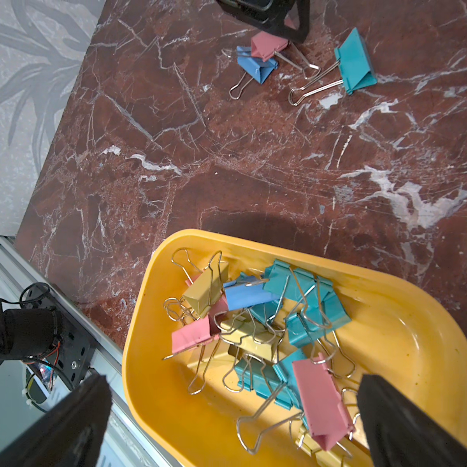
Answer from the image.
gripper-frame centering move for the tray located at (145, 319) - left: 8.7 cm and down: 9.6 cm
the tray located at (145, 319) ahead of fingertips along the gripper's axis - 13.3 cm
